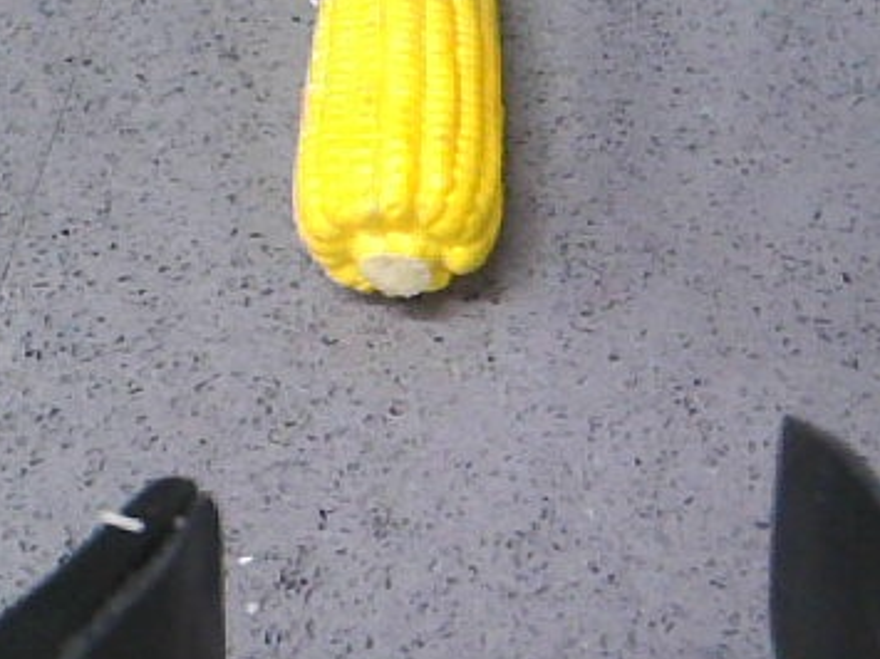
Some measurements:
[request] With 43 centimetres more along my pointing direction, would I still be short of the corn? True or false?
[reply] false
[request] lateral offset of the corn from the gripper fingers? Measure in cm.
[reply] left by 2.3 centimetres
